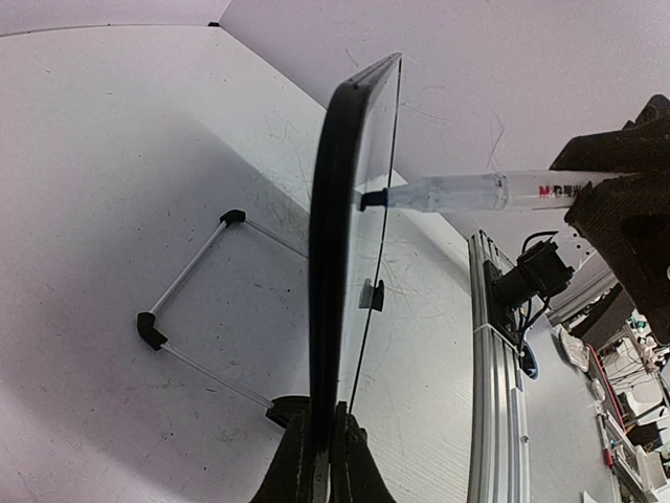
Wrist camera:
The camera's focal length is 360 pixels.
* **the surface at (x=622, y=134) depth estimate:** 0.078 m
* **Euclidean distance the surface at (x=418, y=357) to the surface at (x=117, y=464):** 0.300 m
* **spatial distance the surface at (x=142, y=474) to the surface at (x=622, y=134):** 0.252 m
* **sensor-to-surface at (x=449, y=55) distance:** 0.584 m
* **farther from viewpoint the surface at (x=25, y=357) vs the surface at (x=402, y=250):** the surface at (x=402, y=250)
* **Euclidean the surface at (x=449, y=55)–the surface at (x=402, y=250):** 0.402 m
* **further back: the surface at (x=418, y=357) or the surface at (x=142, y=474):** the surface at (x=418, y=357)
